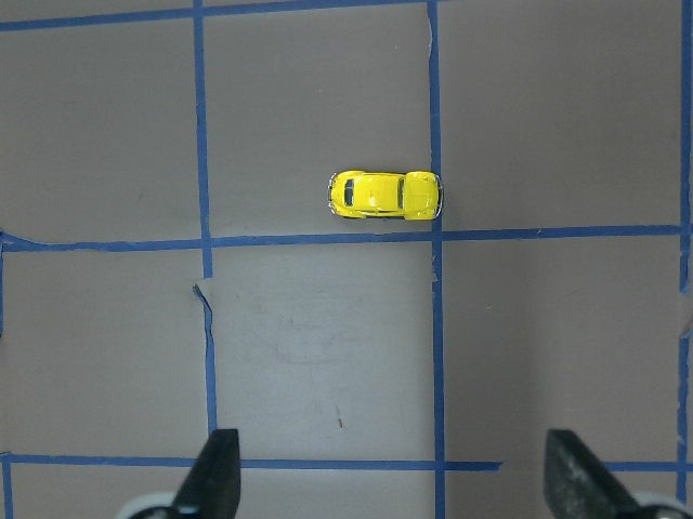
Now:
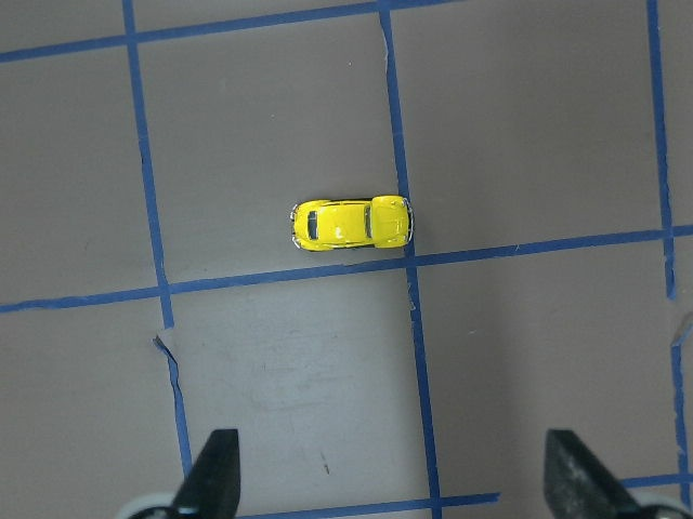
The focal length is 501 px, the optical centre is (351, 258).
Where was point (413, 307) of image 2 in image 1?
[435, 279]
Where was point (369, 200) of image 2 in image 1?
[403, 174]
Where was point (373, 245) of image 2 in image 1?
[402, 217]
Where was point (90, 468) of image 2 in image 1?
[123, 402]
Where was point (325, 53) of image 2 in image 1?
[374, 36]
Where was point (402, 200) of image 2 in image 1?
[434, 176]
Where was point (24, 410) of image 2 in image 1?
[69, 342]
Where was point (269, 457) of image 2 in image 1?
[288, 408]
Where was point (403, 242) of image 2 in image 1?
[431, 216]
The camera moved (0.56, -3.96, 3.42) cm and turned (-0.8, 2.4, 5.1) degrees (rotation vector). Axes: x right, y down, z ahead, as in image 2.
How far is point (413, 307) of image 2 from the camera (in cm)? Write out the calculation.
Same point in image 1: (435, 279)
Lens distortion: small
Without the rotation = (435, 279) rotated by (0.8, -2.4, -5.1) degrees = (415, 265)
Parallax in y = 265 − 307 = -42 px
Pixels from centre = 265 − 258 = 7 px
Depth = (focal length × move down − pixels from centre × move ahead) / parallax = (501 × (-3.96) − 7 × 3.42) / (-42) = (-1983.96 − 23.94) / (-42) = -2007.9 / (-42) = 47.8 cm
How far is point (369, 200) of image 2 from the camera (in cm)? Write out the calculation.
Same point in image 1: (403, 174)
Lens distortion: small
Without the rotation = (403, 174) rotated by (0.8, -2.4, -5.1) degrees = (374, 164)
Parallax in y = 164 − 200 = -36 px
Pixels from centre = 164 − 258 = -94 px
Depth = (focal length × move down − pixels from centre × move ahead) / parallax = (501 × (-3.96) − (-94) × 3.42) / (-36) = (-1983.96 − (-321.48)) / (-36) = -1662.48 / (-36) = 46.2 cm
